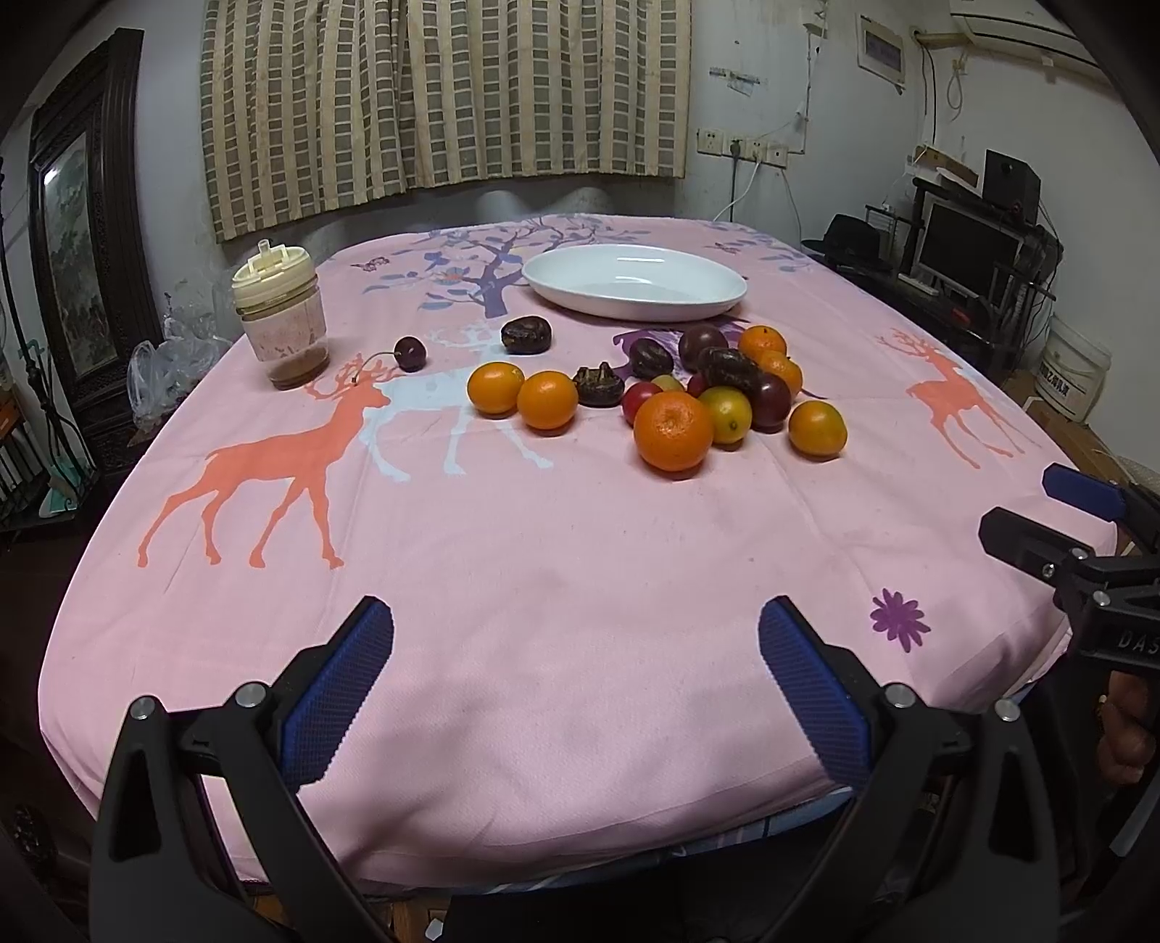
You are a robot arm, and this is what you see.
If I crop a thin strip at a time from the left side, which of the smaller orange at (549, 397) or the jar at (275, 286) stays in the picture longer?

The smaller orange

Which direction, right or left, must x grow across the image so that the smaller orange at (549, 397) gets a larger x than the jar?

Right

